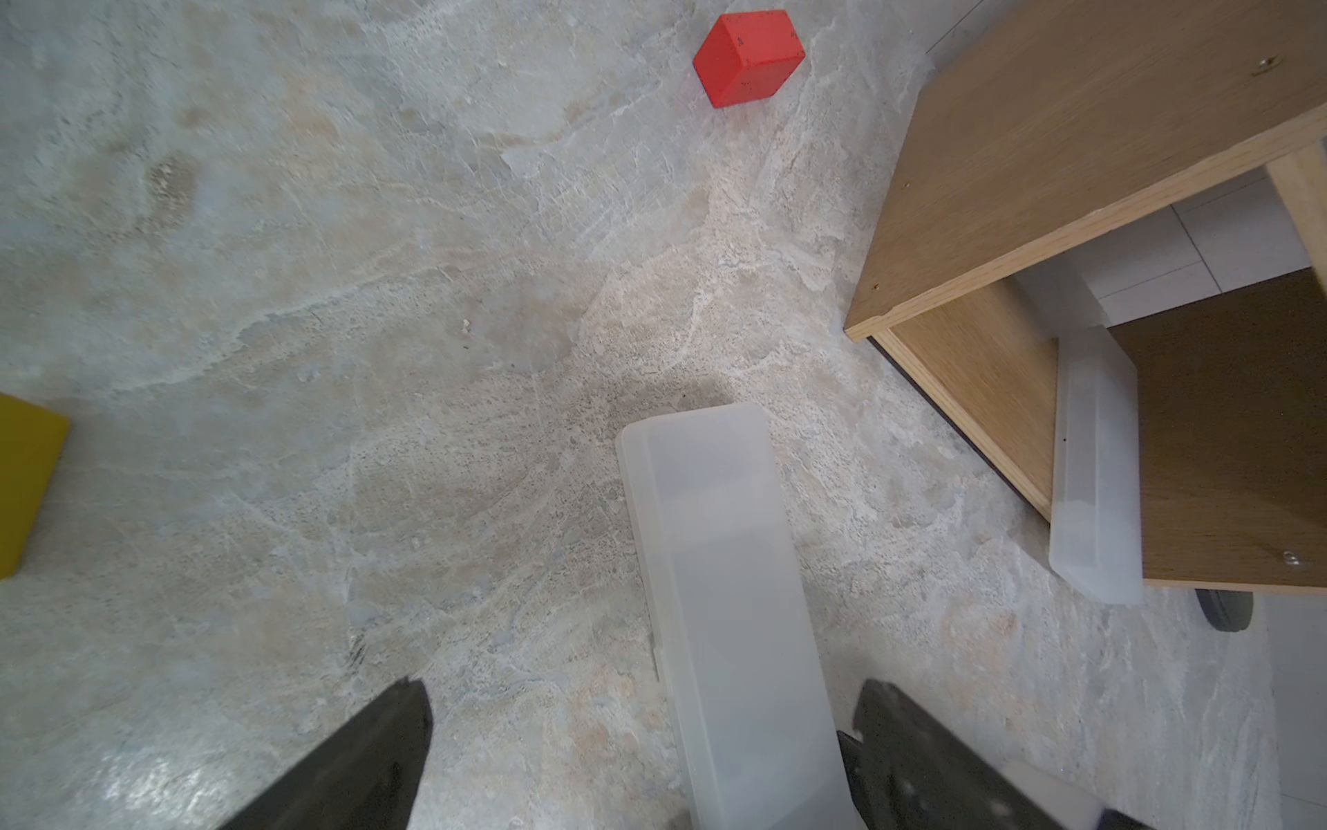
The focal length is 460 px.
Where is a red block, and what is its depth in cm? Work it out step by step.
Location: (748, 56)
Edges: (699, 76), (795, 33)
Apparent size = sqrt((795 - 699)**2 + (76 - 33)**2) = 105 px
Physical size ~ 6.1 cm
Depth = focal length * physical size / apparent size = 460 * 6.1 / 105 = 26.7 cm
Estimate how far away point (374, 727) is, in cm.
7.7
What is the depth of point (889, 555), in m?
0.272
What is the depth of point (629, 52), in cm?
24.3
